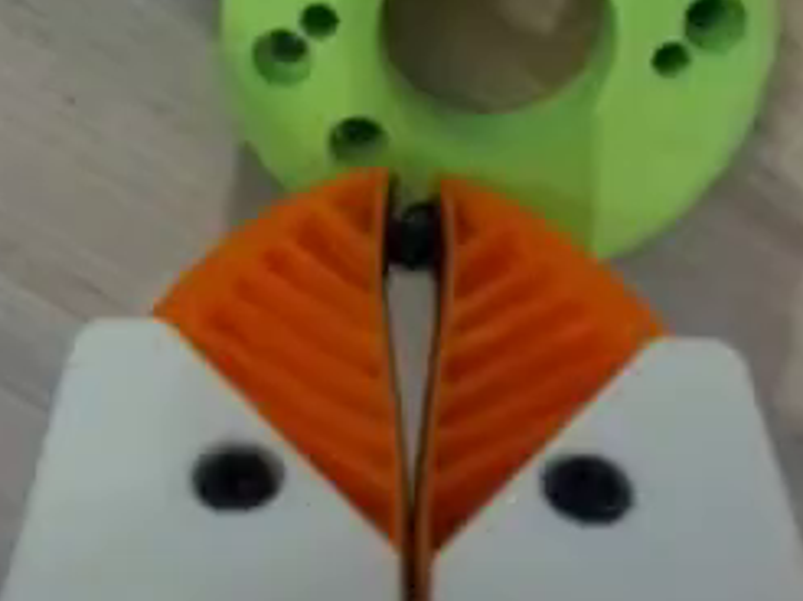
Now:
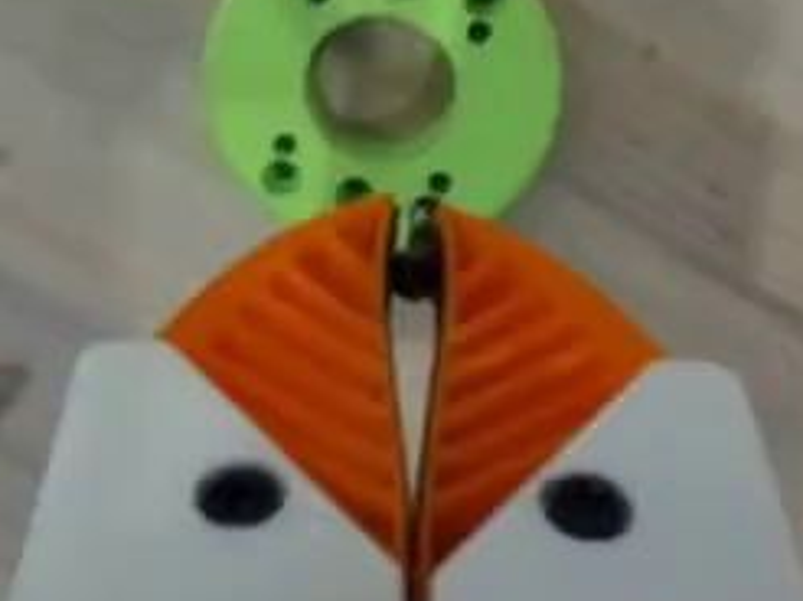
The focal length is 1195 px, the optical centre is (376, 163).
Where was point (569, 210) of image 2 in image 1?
[760, 251]
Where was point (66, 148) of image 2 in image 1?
[35, 127]
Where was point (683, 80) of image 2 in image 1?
out of view
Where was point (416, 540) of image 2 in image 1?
on the gripper
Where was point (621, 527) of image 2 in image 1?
on the gripper
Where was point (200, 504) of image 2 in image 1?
on the gripper
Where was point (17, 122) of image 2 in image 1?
out of view
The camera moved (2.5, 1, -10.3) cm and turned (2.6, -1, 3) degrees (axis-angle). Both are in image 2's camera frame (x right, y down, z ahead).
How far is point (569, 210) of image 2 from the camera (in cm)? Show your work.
Match in image 1: (760, 251)
Lens distortion: small
With the camera's turn undone = (760, 251) rotated by (-2.6, 1, -3) degrees = (790, 285)
Parallax in x = 790 - 569 = 221 px
Pixels from centre = 790 - 376 = 414 px
Depth = (focal length · move right - pixels from centre · move ahead) / parallax = (1195 · 2.5 - 414 · (-10.3)) / 221 = (2987.5 - (-4264.2)) / 221 = 7251.7 / 221 = 32.8 cm
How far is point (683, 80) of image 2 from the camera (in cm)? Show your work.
Match in image 1: out of view, so can't triangulate
Estimated depth ≈ 31.2 cm
